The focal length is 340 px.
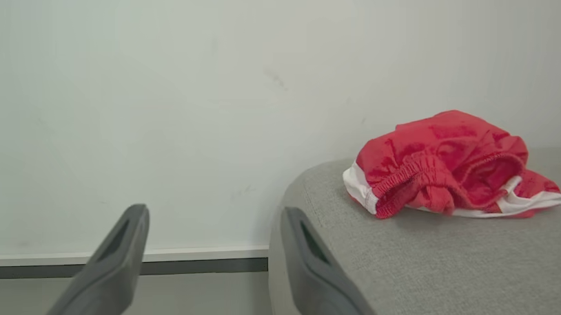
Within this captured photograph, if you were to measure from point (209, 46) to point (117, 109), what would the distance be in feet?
0.643

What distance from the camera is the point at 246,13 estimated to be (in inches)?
21.72

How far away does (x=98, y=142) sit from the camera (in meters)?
0.590

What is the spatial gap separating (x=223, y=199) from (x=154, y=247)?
0.204 meters

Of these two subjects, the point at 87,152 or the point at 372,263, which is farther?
the point at 87,152

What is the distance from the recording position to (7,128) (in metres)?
0.549

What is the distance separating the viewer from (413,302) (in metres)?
0.277

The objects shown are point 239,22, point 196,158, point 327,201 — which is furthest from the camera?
point 196,158

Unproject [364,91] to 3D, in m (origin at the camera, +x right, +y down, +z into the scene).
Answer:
(0.140, -0.114, 0.635)

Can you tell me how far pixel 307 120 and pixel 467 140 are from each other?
319 millimetres

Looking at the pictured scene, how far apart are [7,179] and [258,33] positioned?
56.0cm

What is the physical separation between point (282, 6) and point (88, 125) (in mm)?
391

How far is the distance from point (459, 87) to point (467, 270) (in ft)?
1.468

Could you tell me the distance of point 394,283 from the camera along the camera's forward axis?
0.980ft

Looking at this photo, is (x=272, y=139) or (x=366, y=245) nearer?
(x=366, y=245)

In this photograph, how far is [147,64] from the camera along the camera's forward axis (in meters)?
0.554

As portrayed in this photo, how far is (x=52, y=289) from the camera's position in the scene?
65.6 centimetres

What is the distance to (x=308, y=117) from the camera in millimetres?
639

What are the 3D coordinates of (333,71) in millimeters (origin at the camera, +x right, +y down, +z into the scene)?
(85, -145, 612)

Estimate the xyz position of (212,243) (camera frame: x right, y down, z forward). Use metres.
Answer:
(-0.151, 0.190, 0.724)

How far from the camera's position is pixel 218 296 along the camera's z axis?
691mm

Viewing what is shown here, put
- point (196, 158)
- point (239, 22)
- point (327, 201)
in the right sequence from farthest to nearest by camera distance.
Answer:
point (196, 158), point (239, 22), point (327, 201)

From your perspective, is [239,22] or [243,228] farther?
[243,228]
